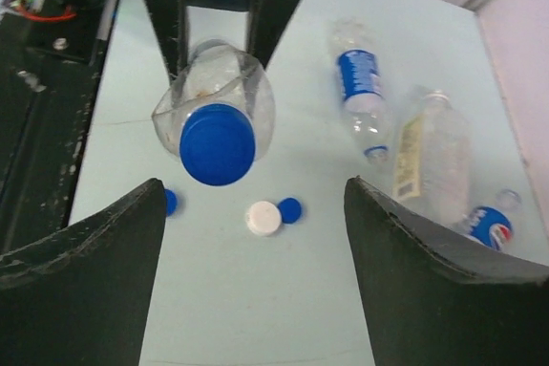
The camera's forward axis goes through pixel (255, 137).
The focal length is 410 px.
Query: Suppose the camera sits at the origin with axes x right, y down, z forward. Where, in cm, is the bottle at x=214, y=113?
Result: (-1.6, -0.9, 15.9)
